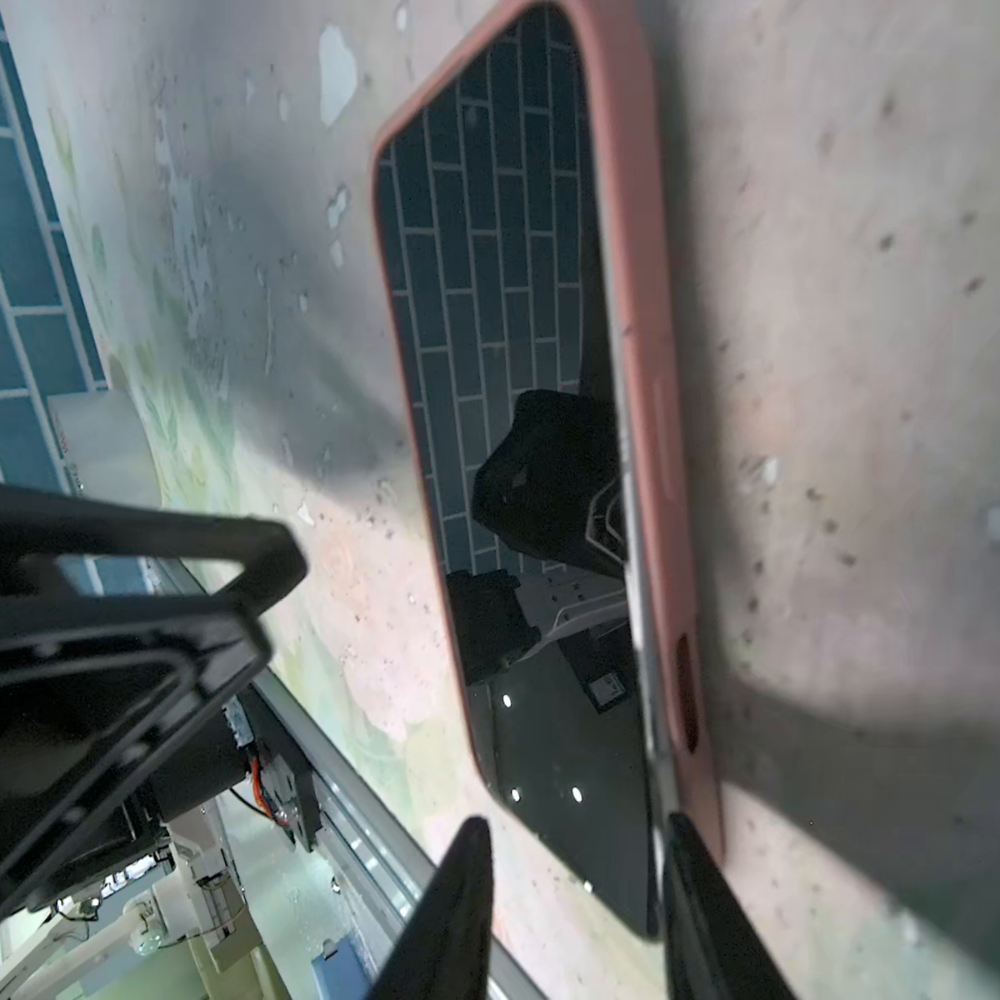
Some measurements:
To point my fingers straight at the pink phone case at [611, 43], up or down in my image? Answer in JSON. Answer: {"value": "up"}
From the tips of the fingers, how far forward along the approach axis is the pink phone case in millimetres? Answer in JSON. Answer: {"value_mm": 28}
Side offset from my fingertips to the pink phone case in millimetres? Answer in JSON. Count left as positive. Answer: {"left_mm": -7}
